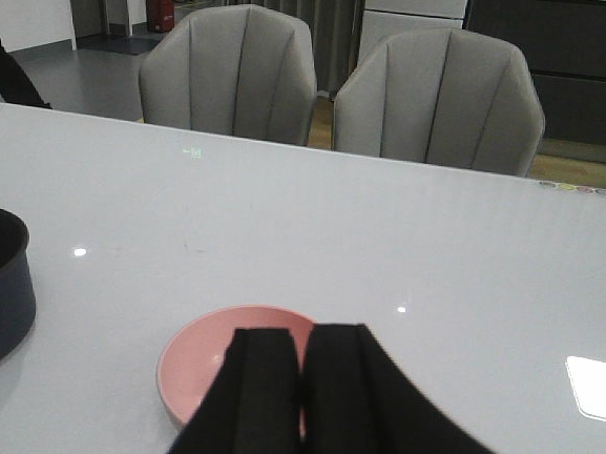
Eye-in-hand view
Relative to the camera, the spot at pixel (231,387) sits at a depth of 9.4 cm.
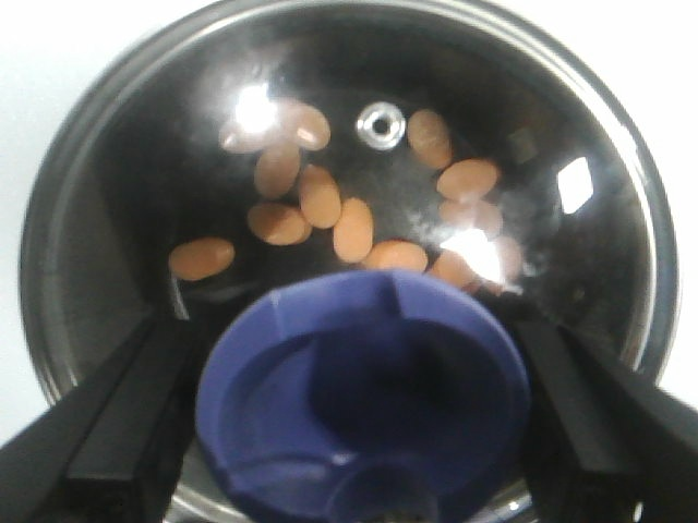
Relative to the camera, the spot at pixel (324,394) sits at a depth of 9.8 cm.
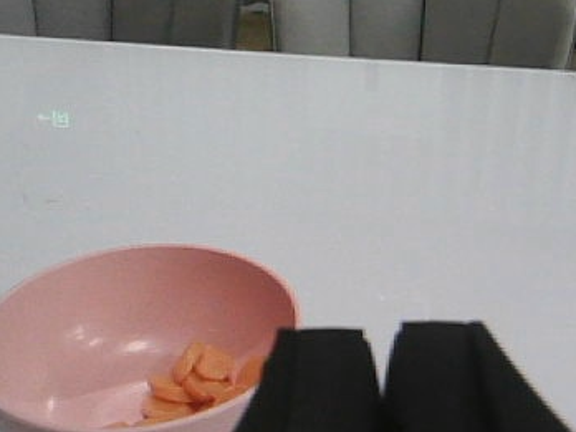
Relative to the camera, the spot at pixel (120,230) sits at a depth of 55.0 cm.
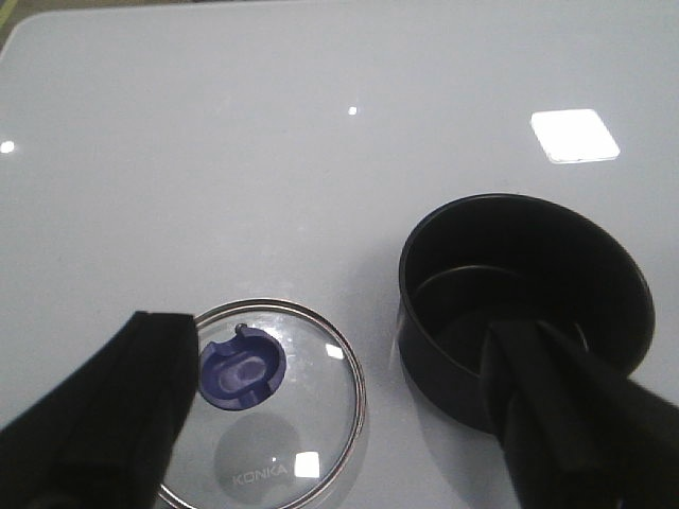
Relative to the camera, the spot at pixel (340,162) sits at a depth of 57.0 cm.
